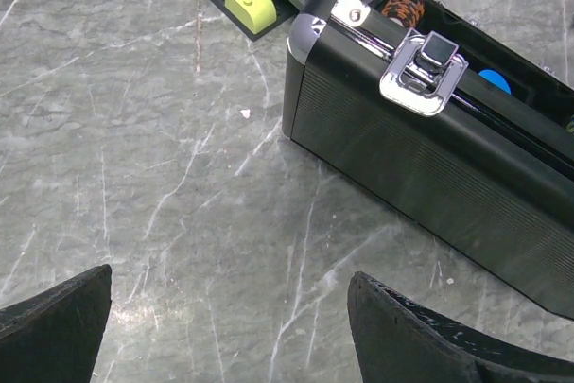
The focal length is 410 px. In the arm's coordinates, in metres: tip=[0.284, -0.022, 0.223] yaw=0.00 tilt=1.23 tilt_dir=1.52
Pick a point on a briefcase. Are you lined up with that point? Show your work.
Briefcase: pixel (459, 144)
Spot straight below the gripper: (201, 330)
Gap right in the image ≈ 0.095 m
Gap up in the image ≈ 0.060 m
Image right, in the arm's axes = (cos(yaw), sin(yaw)) = (cos(0.00), sin(0.00)) = (1.000, 0.000)
Image up, in the arm's axes = (-sin(yaw), cos(yaw)) = (0.000, 1.000)
Move = gap right · image right + gap up · image up = 0.095 · (1.000, 0.000) + 0.060 · (0.000, 1.000) = (0.095, 0.060) m
Target = tip + move = (0.284, -0.022) + (0.095, 0.060) = (0.379, 0.038) m
Distance to move = √(0.095² + 0.060²) = 0.112 m
Lined up (within 0.02 m)? 0.112 ≥ 0.02, so no
